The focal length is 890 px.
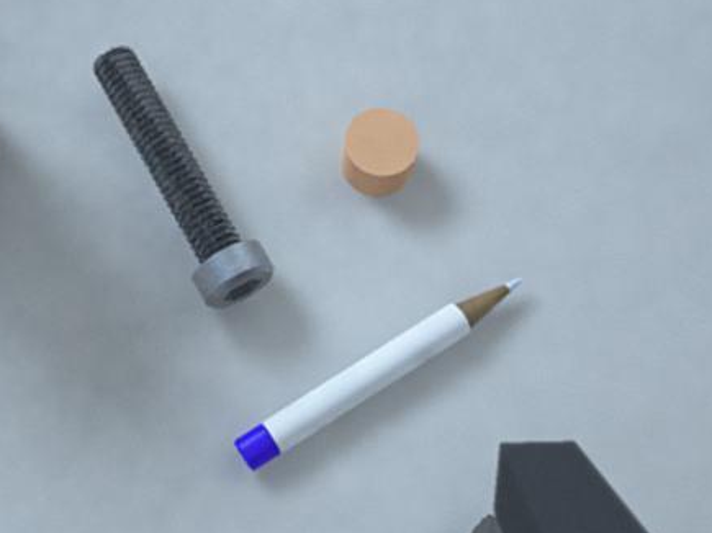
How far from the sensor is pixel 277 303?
1.201 feet

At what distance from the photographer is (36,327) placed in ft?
1.161

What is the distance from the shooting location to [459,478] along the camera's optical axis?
34.9 centimetres

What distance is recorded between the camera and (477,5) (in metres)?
0.419

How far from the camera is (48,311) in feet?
1.170

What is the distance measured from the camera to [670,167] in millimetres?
401

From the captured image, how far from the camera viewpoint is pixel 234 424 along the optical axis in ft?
1.143

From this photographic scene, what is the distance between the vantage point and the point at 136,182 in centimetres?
37.8

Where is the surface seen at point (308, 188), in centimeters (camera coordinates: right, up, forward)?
(-2.1, 3.3, 38.3)

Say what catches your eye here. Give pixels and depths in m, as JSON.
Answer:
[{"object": "cylinder", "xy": [378, 151], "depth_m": 0.368}, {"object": "marker", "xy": [365, 378], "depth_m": 0.345}, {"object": "bolt", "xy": [182, 183], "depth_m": 0.353}]

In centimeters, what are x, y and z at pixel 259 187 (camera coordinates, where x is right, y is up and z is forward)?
(-4.2, 3.4, 38.2)
